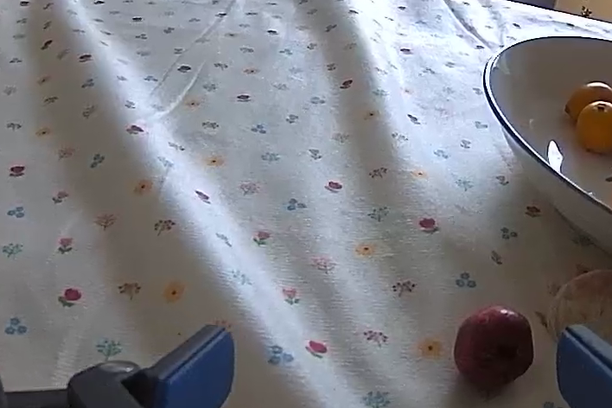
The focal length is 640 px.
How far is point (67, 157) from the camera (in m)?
0.248
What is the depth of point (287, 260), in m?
0.228
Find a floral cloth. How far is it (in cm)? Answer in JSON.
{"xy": [105, 157], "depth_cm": 24.4}
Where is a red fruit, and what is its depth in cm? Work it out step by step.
Pixel: (494, 348)
Opposite edges: (458, 369), (529, 324)
Size in pixels = √((529 - 458)² + (369 - 324)²) = 84 px
True size ≈ 2.6 cm
Distance from the camera = focal length · true size / size in pixels = 640 · 2.6 / 84 = 19.8 cm
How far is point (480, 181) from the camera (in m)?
0.290
